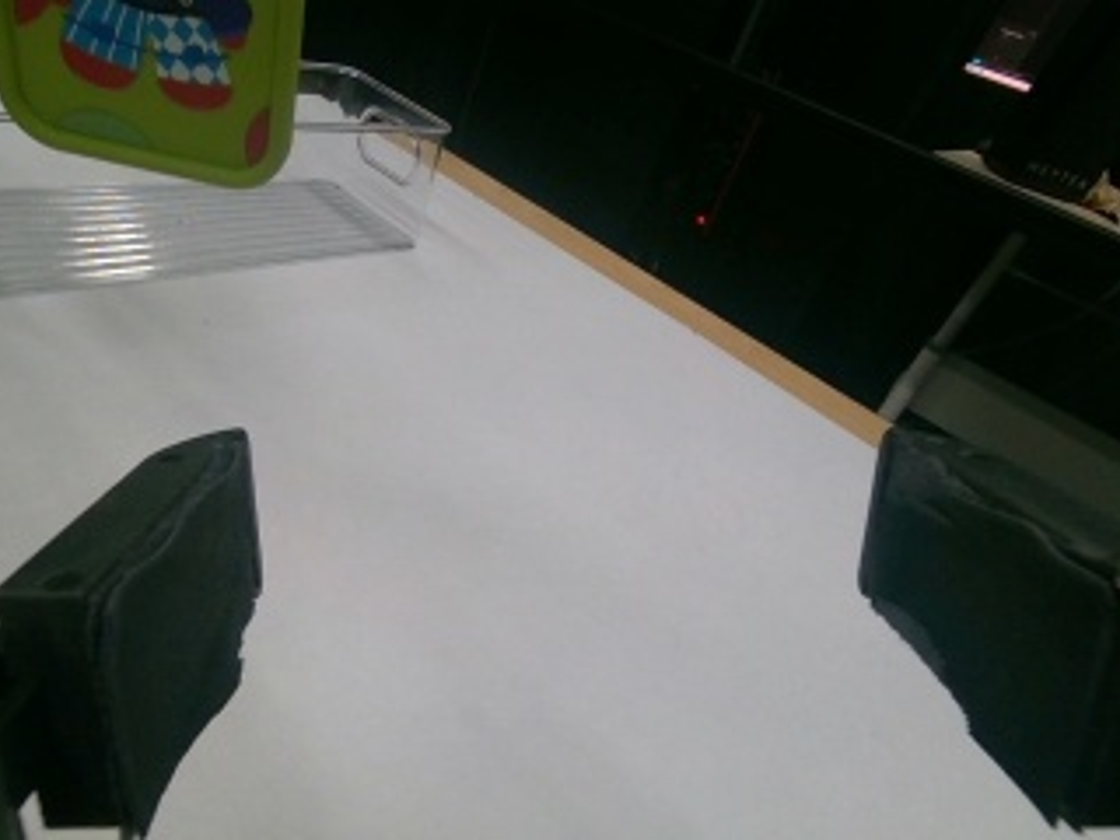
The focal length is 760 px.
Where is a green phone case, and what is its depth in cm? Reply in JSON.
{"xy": [145, 82], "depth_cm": 19.6}
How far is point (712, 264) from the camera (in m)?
2.007
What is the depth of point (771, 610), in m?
0.289
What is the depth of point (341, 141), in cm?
38.7
